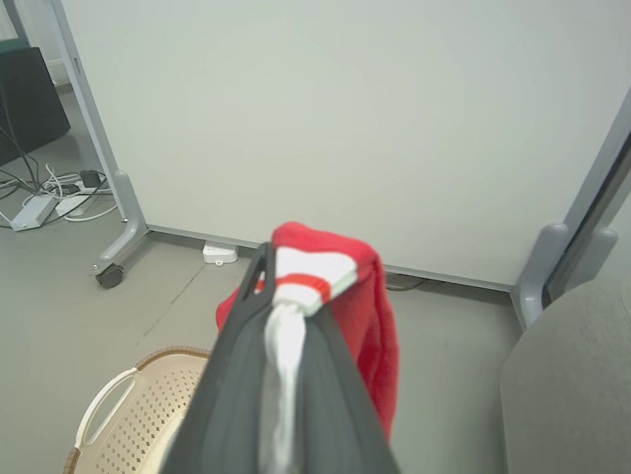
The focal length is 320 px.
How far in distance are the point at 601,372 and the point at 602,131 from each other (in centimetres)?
38.0

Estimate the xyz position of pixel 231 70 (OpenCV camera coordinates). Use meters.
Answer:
(-0.152, -0.301, 0.563)

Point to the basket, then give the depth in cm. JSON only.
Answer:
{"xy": [148, 412], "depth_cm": 47.4}

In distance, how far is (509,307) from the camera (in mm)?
764

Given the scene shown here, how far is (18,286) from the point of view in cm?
76.8

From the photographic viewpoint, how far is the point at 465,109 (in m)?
0.52

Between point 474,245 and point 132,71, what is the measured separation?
770 mm

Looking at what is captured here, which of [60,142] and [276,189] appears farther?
[60,142]

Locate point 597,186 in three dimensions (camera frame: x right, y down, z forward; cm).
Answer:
(45.6, -8.2, 54.9)

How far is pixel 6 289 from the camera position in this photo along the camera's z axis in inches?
29.77

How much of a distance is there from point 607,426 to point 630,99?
44.7cm

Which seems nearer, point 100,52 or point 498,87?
point 498,87

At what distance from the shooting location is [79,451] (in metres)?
0.35

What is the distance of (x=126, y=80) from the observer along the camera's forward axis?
619 millimetres

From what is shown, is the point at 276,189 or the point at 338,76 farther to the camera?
the point at 276,189

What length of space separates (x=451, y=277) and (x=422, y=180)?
0.799 ft

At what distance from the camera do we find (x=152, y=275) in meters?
0.81

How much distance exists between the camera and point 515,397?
424 millimetres
